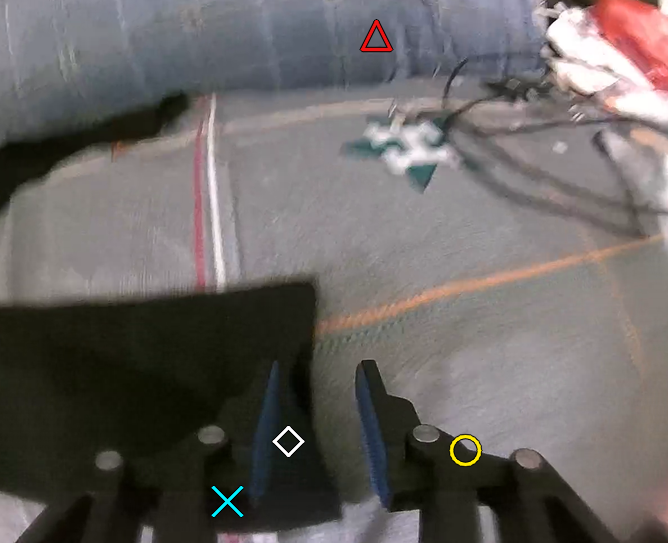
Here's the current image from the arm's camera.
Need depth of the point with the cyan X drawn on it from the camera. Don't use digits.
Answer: two inches
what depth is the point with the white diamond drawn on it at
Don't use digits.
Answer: five inches
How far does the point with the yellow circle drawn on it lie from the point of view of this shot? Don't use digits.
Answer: three inches
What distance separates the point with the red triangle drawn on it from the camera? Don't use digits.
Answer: thirteen inches
